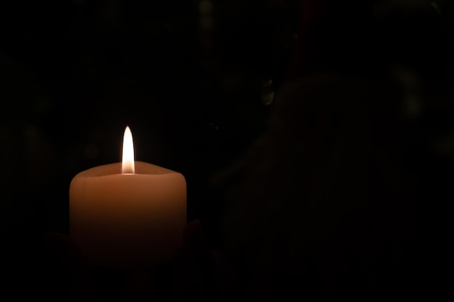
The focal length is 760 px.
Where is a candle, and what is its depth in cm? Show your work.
Pixel: (128, 212)
Edge pixels: (69, 218), (186, 205)
Size in the image = √((186 - 69)² + (218 - 205)²) = 118 px
Actual size ≈ 7.0 cm
Depth = focal length · actual size / size in the image = 760 · 7.0 / 118 = 45.1 cm
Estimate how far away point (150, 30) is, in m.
0.67
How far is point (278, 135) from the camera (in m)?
0.58
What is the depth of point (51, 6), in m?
0.65
